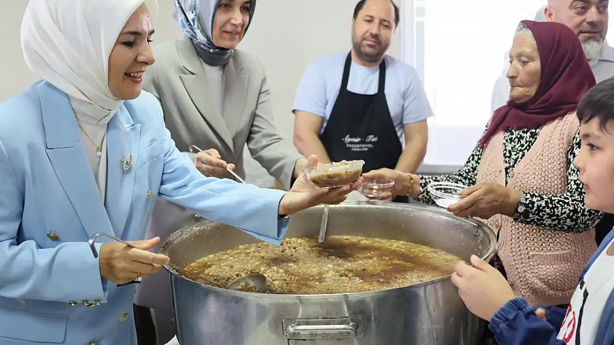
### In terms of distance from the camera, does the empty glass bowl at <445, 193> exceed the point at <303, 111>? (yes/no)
no

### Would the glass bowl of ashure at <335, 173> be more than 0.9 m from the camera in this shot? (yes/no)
yes

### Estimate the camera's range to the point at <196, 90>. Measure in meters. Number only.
2.33

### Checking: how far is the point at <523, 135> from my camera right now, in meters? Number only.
2.04

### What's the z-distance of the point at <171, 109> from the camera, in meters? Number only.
2.30

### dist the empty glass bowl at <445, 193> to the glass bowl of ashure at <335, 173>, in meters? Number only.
0.35

